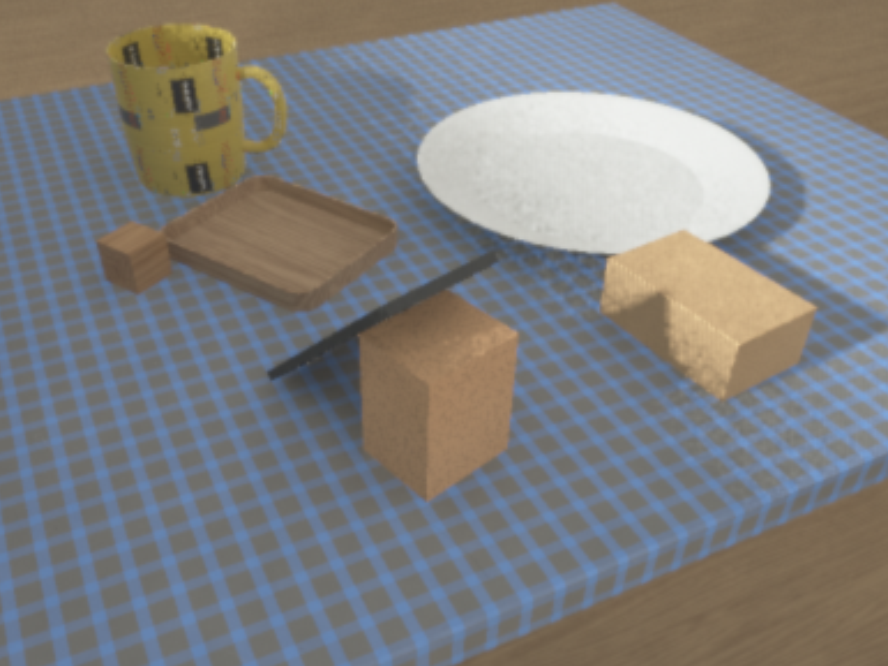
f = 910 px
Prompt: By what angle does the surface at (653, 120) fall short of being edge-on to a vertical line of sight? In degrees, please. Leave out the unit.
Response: 67

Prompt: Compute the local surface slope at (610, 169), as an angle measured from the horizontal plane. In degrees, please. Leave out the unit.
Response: 0

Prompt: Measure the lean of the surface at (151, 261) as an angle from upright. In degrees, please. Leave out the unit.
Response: 0

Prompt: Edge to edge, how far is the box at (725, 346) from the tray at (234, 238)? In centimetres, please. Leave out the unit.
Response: 16

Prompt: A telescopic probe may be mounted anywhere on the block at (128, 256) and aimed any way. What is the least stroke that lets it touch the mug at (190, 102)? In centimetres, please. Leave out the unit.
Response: 9

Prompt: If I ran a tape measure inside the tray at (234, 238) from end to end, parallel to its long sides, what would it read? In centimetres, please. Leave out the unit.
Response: 14

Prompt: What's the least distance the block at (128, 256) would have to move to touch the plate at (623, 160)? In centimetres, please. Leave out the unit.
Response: 20

